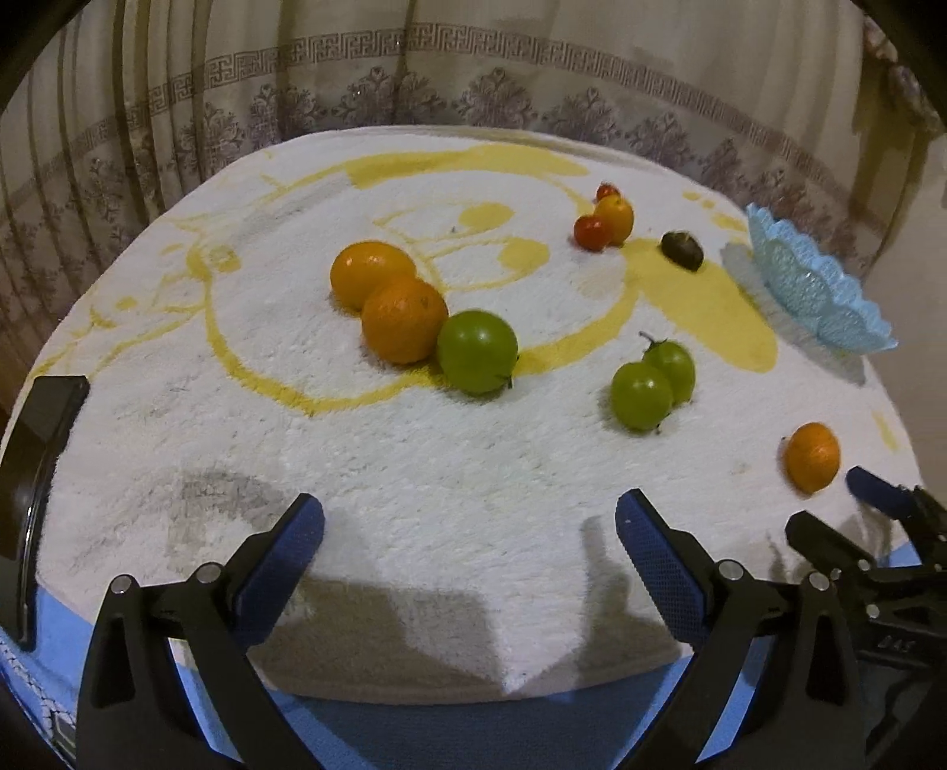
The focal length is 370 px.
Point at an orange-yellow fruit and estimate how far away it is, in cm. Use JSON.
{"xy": [406, 314], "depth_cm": 14.5}
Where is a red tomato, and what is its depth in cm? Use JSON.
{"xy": [593, 233], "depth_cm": 23.8}
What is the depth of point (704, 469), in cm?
14.1
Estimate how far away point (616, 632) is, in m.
0.10
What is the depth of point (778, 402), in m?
0.17
